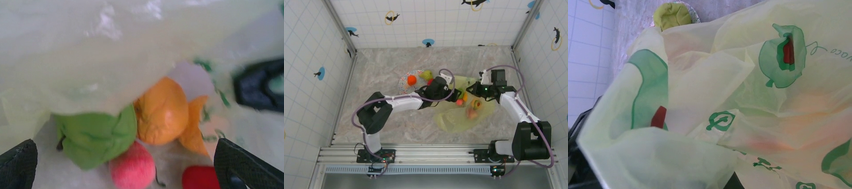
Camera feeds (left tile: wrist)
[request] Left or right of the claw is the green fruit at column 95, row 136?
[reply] Left!
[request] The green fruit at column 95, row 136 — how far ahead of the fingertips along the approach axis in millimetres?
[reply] 36 mm more.
